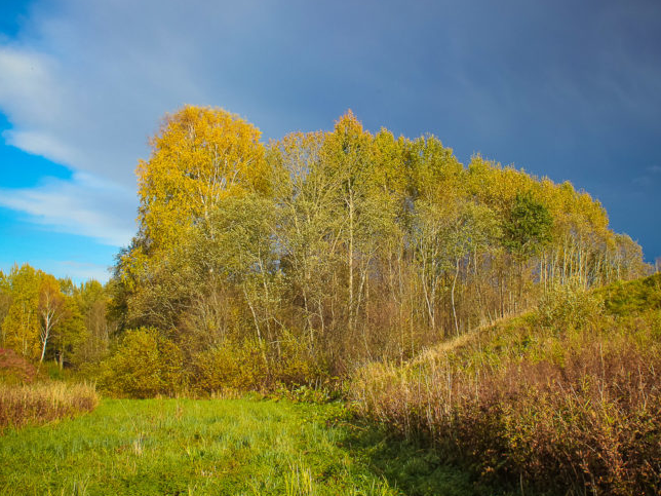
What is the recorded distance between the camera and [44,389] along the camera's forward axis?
1318cm

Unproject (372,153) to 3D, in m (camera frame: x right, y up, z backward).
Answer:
(2.51, 5.49, -22.49)

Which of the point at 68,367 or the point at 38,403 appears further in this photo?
the point at 68,367

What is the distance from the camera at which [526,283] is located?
2371 cm

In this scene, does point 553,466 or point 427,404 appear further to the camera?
point 427,404

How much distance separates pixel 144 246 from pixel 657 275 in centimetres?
2354

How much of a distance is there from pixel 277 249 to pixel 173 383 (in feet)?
23.9

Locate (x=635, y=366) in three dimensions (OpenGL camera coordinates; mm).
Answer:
(4329, -1673, -5061)

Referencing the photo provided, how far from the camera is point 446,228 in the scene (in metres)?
22.8

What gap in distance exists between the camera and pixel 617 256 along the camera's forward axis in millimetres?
32771

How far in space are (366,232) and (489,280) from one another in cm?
976

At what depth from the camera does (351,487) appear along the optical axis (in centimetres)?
490

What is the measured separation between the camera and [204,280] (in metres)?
19.7

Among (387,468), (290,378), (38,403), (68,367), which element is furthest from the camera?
(68,367)

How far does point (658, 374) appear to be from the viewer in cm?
463

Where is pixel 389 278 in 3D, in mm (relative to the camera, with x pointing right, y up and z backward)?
(3199, -1592, -20459)

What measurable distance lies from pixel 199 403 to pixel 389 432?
28.1ft

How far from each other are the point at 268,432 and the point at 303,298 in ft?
35.6

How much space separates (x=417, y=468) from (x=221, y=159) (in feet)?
70.2

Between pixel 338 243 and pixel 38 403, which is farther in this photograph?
pixel 338 243

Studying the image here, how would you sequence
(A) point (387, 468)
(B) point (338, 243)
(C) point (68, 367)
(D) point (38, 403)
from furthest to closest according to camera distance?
(C) point (68, 367) → (B) point (338, 243) → (D) point (38, 403) → (A) point (387, 468)

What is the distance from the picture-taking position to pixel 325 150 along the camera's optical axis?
69.3 ft

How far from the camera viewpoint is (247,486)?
497 centimetres
